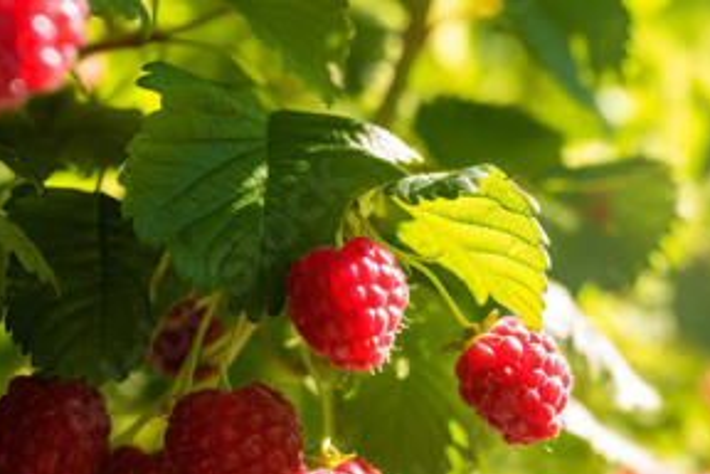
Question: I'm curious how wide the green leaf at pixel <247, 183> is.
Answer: 4.0cm

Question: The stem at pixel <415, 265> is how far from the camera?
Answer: 26.8cm

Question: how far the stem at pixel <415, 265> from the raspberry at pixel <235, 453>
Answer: 4.7cm

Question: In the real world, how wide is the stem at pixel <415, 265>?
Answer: 0.1cm

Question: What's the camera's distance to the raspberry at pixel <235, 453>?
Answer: 24.0cm

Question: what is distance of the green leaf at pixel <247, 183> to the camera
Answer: 24.2cm

